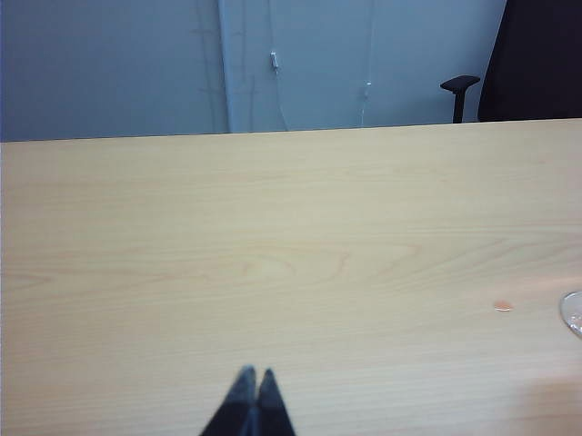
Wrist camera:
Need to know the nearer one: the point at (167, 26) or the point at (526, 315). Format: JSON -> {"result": "point at (526, 315)"}
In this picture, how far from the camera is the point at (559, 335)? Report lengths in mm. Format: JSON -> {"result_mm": 305}
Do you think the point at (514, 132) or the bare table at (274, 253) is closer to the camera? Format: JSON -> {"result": "bare table at (274, 253)"}
